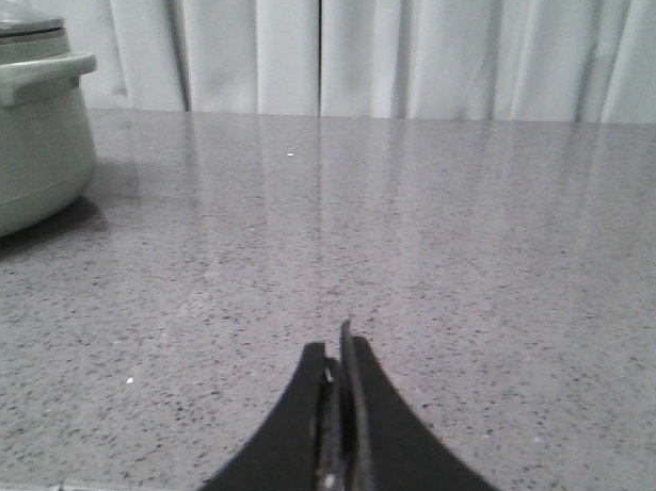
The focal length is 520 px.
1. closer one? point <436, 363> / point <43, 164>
Point <436, 363>.
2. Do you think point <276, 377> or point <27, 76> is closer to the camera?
Point <276, 377>.
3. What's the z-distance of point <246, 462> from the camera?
~7.1 centimetres.
